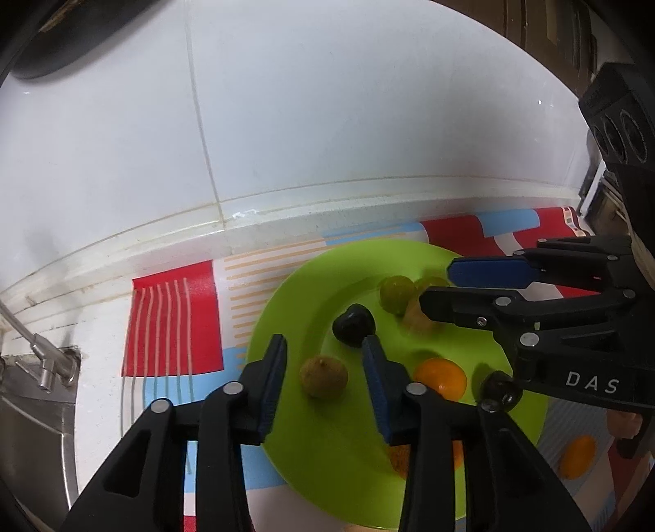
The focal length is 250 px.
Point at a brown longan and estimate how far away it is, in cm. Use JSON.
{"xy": [323, 375], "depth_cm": 12.9}
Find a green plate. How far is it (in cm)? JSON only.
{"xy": [310, 294], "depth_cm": 18.2}
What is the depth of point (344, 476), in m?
0.10
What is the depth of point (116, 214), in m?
0.16
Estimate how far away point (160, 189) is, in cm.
16.2
